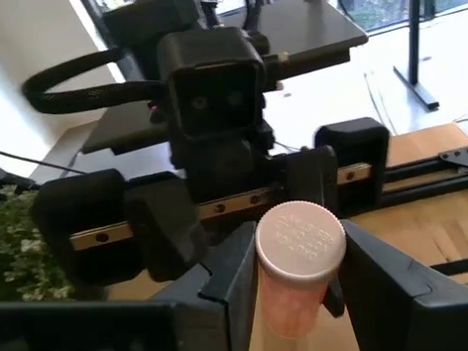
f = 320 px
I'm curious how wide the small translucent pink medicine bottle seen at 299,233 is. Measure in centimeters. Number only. 2.1
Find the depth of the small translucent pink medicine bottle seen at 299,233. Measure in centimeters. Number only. 9.3
